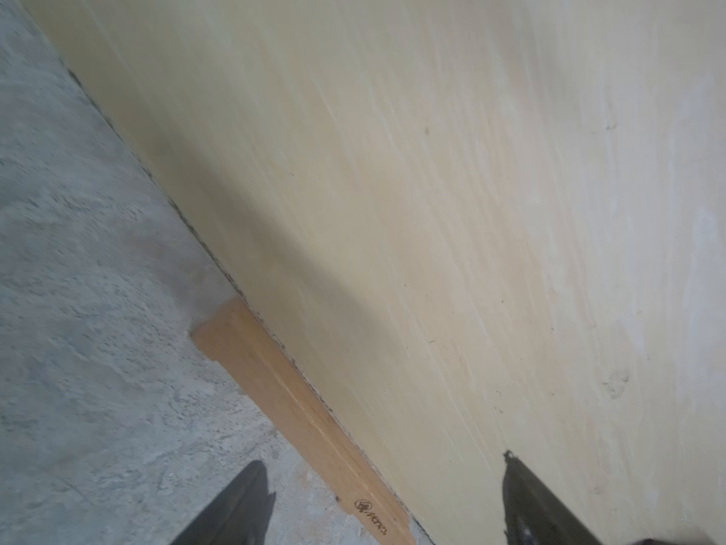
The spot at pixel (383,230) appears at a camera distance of 0.156 metres.
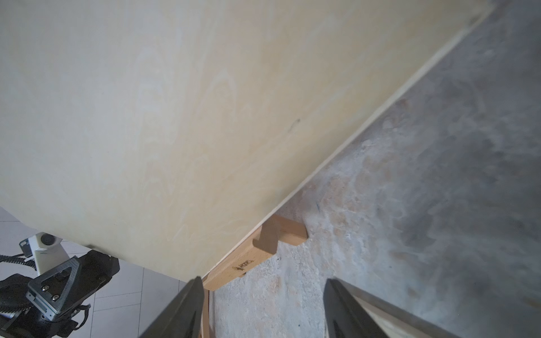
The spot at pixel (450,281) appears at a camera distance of 0.087 metres.
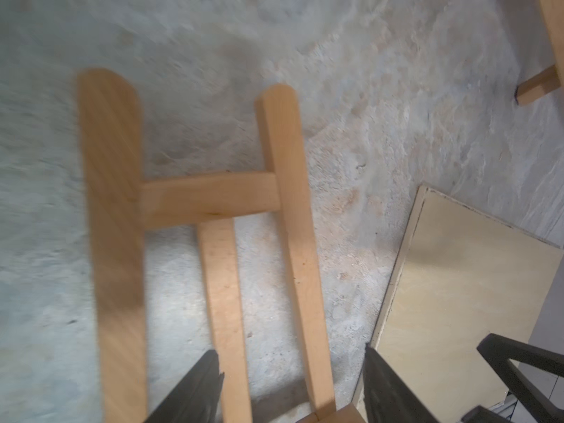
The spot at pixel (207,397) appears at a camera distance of 0.077 metres.
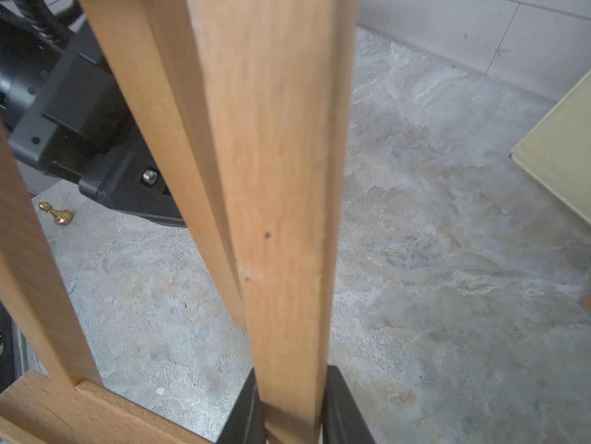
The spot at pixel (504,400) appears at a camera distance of 0.204 metres.
